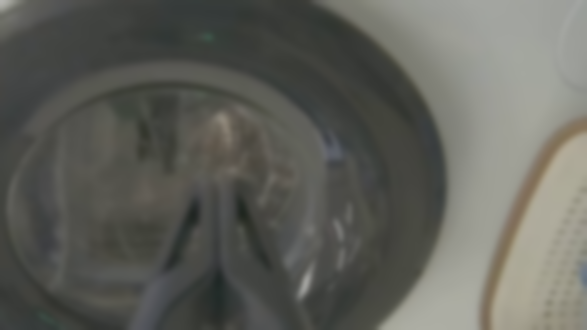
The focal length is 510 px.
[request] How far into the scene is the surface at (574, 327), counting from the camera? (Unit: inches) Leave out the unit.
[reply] 21.4
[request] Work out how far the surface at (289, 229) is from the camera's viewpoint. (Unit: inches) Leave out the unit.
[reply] 20.5
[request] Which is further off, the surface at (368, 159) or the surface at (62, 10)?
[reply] surface at (368, 159)
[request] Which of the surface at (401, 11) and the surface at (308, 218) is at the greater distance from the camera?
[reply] surface at (308, 218)
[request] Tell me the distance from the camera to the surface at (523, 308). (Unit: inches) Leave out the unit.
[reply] 21.6
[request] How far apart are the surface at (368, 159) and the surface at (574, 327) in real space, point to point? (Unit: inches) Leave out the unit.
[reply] 11.2
